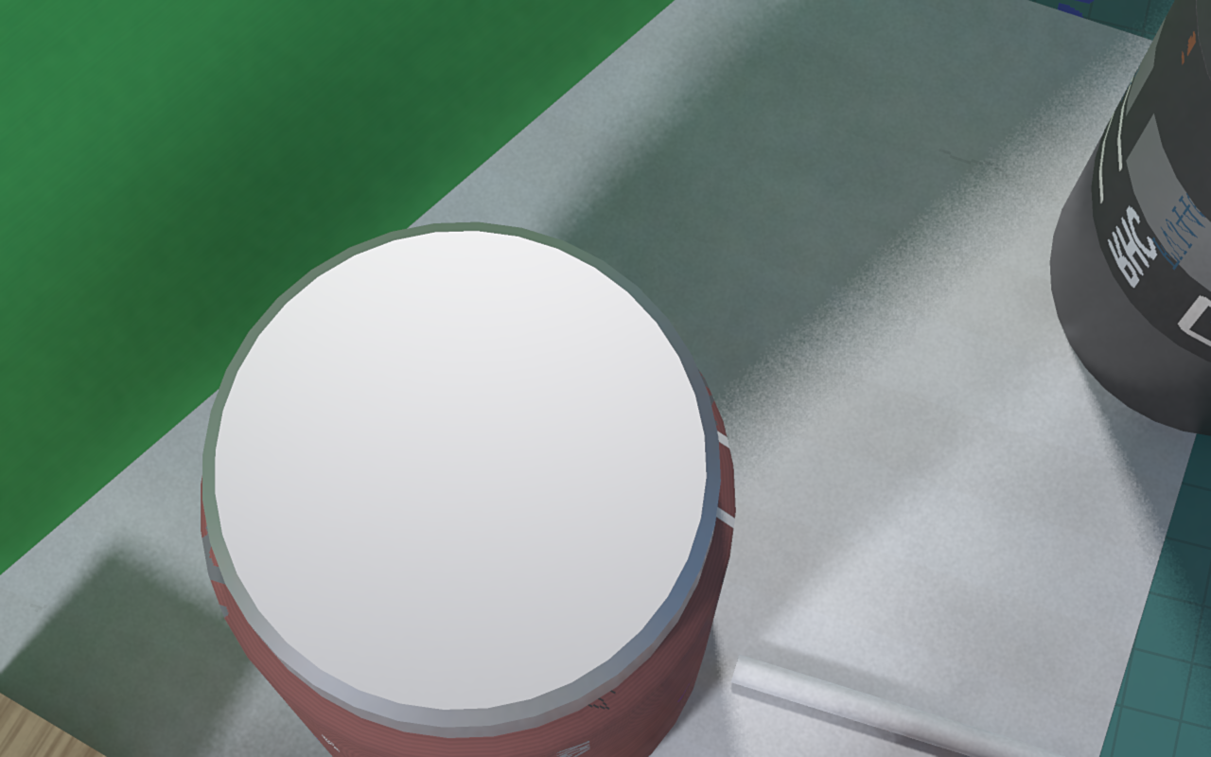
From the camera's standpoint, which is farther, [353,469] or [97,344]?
[97,344]

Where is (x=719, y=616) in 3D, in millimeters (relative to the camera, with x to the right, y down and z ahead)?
(20, 41, 437)

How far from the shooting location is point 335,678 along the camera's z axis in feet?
1.060

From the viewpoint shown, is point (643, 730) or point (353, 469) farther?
point (643, 730)

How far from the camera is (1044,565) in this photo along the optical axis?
0.440 m

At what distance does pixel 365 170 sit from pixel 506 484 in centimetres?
10.2

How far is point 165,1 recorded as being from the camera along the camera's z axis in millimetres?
314

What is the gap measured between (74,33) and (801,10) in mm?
194

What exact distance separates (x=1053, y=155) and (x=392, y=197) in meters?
0.122

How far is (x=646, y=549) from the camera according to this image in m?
0.328

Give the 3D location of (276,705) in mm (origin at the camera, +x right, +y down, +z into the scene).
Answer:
(-57, 56, 433)

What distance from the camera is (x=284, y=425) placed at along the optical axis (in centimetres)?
33.2

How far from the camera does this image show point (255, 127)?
367 millimetres

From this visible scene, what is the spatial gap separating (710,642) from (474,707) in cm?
11.9

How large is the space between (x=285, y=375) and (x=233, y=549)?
24 millimetres

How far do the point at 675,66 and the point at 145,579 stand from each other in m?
0.134

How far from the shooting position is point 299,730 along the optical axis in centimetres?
43.2

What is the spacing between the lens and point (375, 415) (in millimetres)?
332

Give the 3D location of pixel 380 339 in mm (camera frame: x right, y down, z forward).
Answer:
(-30, -5, 335)

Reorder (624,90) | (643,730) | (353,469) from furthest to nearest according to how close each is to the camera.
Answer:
(624,90), (643,730), (353,469)

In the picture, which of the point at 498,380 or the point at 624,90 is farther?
the point at 624,90

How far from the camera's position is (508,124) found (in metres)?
0.452

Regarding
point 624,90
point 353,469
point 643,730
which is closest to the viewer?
point 353,469
